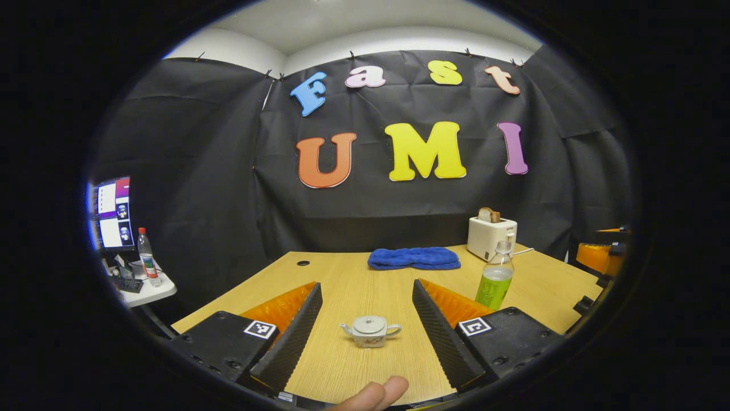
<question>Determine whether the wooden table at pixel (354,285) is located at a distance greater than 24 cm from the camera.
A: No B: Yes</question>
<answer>B</answer>
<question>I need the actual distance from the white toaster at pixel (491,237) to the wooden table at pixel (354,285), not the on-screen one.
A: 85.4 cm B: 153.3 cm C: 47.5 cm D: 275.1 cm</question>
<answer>C</answer>
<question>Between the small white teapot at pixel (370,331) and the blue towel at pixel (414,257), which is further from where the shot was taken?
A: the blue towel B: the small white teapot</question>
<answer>A</answer>
